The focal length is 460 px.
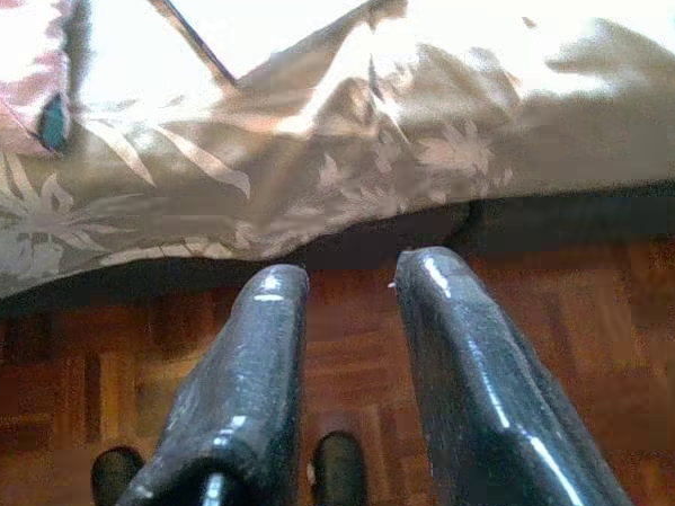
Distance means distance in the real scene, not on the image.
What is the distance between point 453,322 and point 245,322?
32mm

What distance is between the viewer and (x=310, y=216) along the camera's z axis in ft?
1.443

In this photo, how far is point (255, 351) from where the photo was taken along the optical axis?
0.064 m

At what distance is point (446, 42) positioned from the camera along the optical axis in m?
0.328

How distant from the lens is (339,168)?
38.5 cm

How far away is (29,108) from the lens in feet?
0.979

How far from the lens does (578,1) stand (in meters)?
0.328

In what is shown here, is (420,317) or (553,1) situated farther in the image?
(553,1)

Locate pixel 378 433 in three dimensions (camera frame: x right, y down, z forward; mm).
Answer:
(64, 287, 720)

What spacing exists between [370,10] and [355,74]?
0.045 metres

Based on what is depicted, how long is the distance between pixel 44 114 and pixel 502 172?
1.248 feet

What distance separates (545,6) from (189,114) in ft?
0.904

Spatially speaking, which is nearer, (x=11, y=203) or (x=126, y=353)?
(x=11, y=203)

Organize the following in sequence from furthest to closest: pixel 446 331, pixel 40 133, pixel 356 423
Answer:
pixel 356 423 > pixel 40 133 > pixel 446 331

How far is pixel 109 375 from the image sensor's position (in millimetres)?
733

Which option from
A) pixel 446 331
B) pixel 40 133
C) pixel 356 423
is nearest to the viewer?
pixel 446 331

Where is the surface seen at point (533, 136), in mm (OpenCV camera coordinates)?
(172, -102, 393)

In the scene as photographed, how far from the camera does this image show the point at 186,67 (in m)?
0.319

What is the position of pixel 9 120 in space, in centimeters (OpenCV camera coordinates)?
(-22.0, -8.9, 30.1)

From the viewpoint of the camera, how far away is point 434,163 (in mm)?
402

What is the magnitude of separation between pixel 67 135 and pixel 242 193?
135mm

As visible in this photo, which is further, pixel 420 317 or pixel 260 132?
pixel 260 132

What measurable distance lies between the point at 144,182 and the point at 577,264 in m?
0.780
